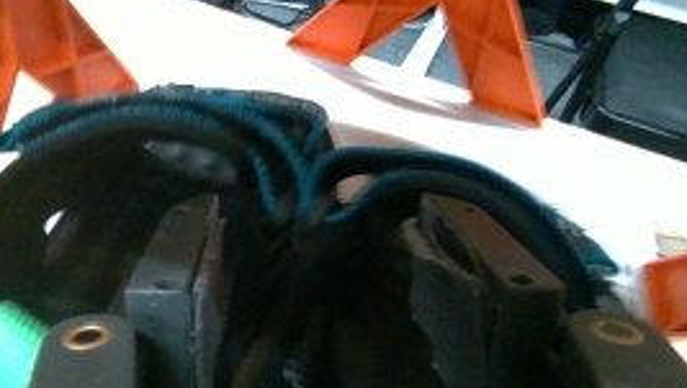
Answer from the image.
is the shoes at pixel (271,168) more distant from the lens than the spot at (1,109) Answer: no
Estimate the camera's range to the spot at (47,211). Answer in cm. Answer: 11.3 centimeters
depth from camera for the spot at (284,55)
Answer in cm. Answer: 31.9 centimeters
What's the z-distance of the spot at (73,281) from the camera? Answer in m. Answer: 0.113 meters
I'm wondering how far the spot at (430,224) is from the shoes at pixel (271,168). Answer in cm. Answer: 3.7 centimeters
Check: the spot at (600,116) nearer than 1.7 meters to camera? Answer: yes
